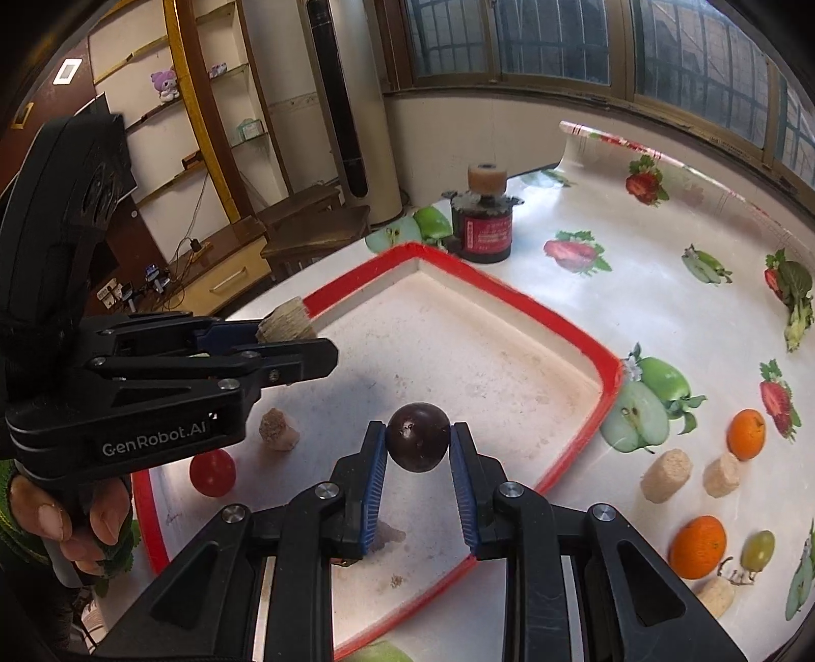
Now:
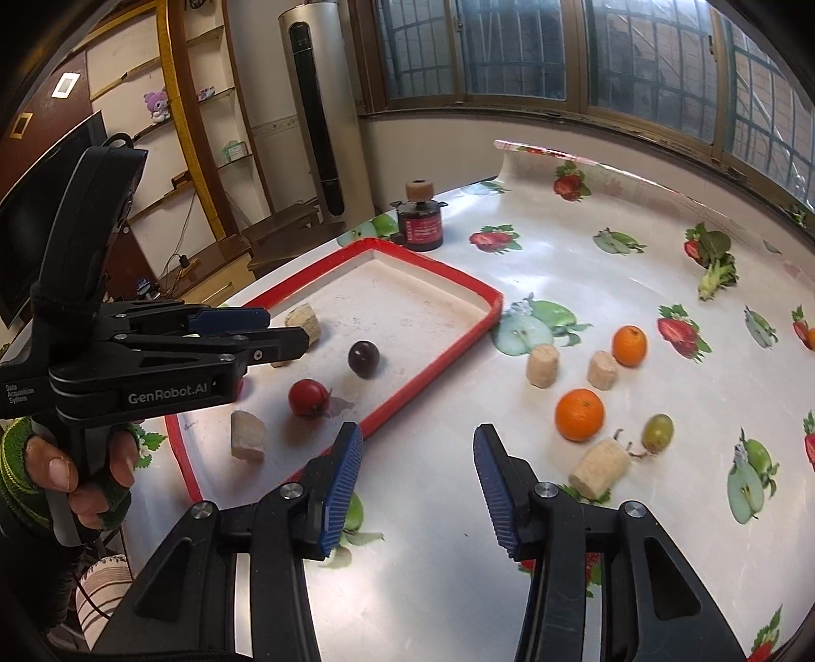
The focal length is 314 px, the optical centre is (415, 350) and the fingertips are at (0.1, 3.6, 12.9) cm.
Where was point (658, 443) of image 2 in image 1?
[758, 567]
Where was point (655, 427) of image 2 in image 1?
[759, 548]
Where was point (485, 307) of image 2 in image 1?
[592, 374]
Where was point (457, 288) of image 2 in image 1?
[549, 336]
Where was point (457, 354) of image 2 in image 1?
[565, 466]
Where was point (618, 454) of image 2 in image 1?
[727, 597]
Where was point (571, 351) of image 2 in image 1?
[688, 440]
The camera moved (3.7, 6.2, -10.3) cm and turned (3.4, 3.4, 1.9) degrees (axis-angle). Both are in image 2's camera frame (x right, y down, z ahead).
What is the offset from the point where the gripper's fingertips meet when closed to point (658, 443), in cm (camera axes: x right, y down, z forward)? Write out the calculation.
Match in image 1: (758, 567)
Lens distortion: too large to triangulate
Depth by eye ~ 16.5 cm
Right of the camera ~ 17.2 cm
Down from the camera ~ 6.6 cm
From the fingertips = (right, down, depth) - fingertips = (17.2, 6.6, 16.5) - (0.1, 3.6, 12.9) = (17.1, 3.0, 3.6) cm
Between the fingers? no
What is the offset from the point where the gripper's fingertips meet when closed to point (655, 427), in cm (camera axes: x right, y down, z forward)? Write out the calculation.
Match in image 1: (759, 548)
Lens distortion: too large to triangulate
Depth by eye ~ 17.0 cm
Right of the camera ~ 17.0 cm
Down from the camera ~ 5.5 cm
From the fingertips = (right, down, depth) - fingertips = (17.0, 5.5, 17.0) - (0.1, 3.6, 12.9) = (16.9, 1.9, 4.1) cm
Between the fingers? no
